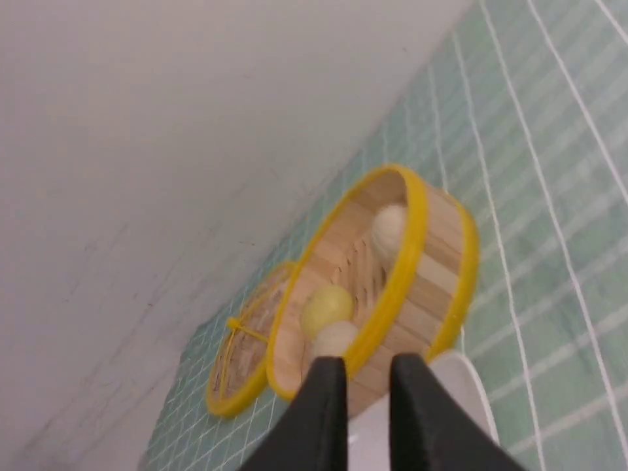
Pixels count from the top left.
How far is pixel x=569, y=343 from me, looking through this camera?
34.9 centimetres
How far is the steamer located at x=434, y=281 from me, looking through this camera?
44.4 centimetres
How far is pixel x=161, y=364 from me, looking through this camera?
123.8 centimetres
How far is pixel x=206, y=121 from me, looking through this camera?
87.9 centimetres
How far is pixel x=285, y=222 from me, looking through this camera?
99.7 centimetres
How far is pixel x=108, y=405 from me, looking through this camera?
130.8 centimetres
